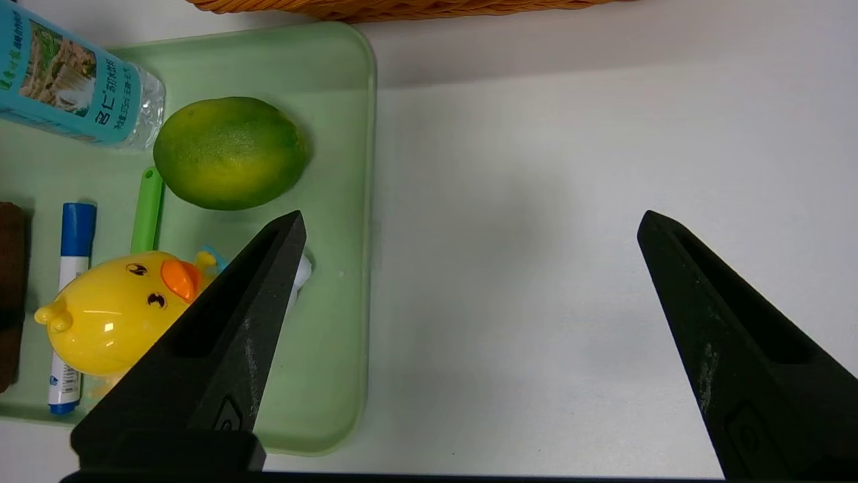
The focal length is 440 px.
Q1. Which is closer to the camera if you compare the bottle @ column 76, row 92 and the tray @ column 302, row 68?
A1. The bottle is nearer.

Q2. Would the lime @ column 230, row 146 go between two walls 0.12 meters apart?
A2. Yes.

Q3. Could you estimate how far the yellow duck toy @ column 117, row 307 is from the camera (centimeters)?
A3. Maybe 17.4 centimeters.

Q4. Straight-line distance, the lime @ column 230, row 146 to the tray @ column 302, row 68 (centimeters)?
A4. ~9.8 centimeters

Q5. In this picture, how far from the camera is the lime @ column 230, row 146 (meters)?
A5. The camera is 0.236 meters from the lime @ column 230, row 146.

